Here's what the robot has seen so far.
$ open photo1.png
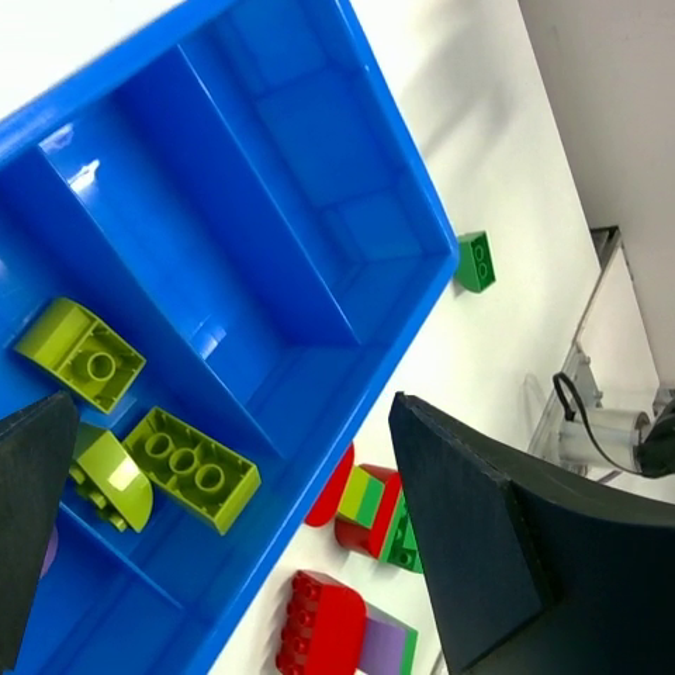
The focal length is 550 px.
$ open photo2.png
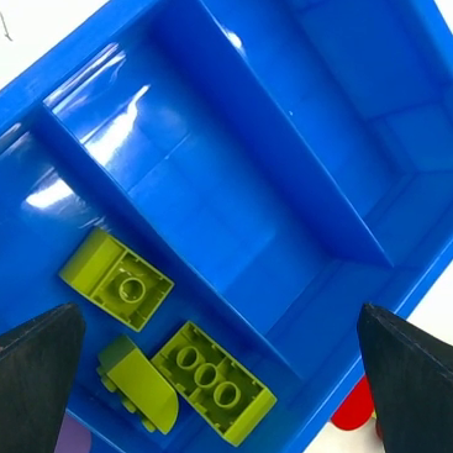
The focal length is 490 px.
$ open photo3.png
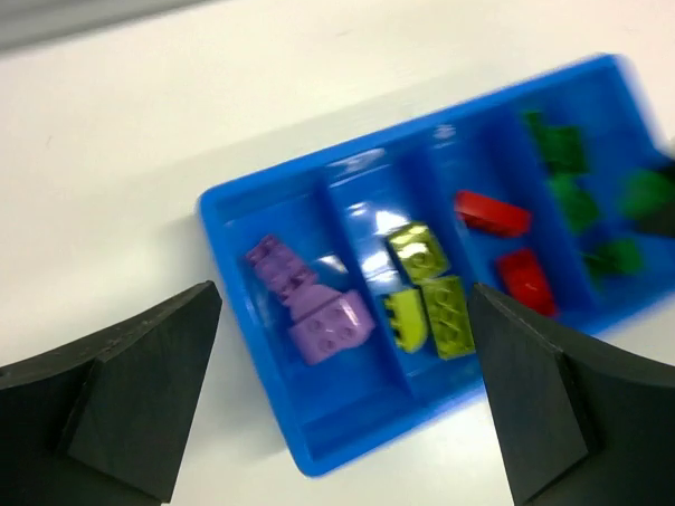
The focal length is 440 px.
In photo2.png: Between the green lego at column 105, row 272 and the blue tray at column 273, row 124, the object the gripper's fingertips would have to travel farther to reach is the blue tray.
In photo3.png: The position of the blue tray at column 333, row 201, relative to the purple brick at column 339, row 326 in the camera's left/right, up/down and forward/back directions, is 0.5 cm to the left, 9.2 cm up and 2.0 cm forward.
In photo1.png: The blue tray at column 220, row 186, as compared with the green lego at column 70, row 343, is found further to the right in the image.
